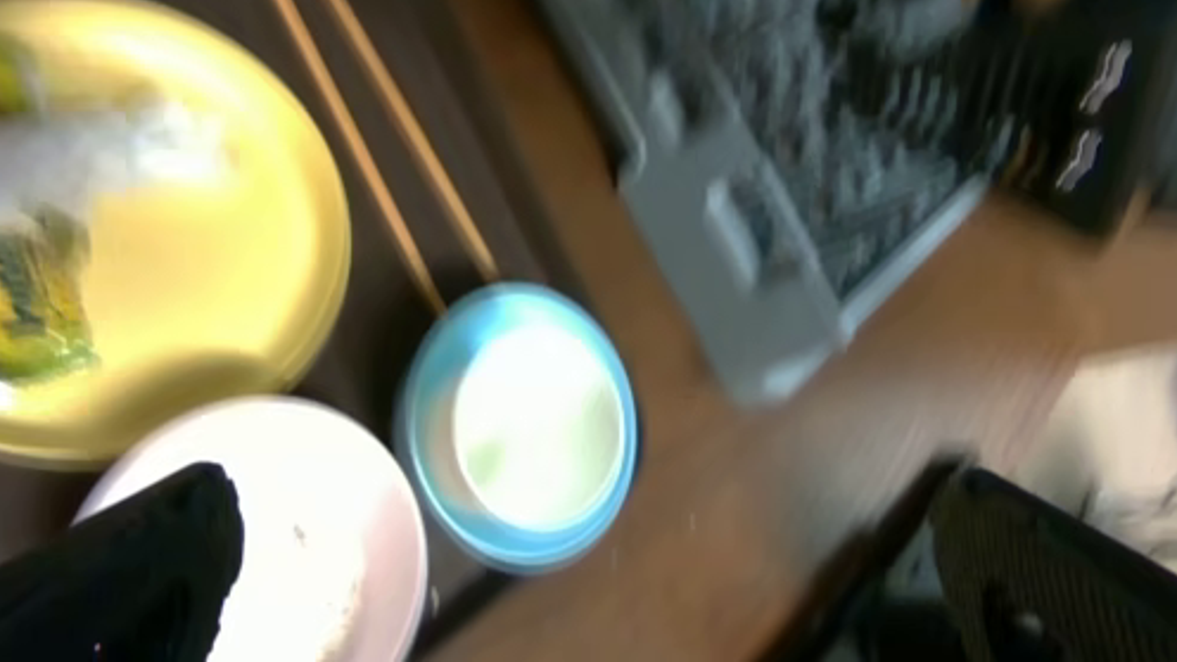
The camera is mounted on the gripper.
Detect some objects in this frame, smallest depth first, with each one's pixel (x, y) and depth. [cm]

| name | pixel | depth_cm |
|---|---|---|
| white bowl | [335, 561] | 30.9 |
| blue bowl | [490, 312] | 35.5 |

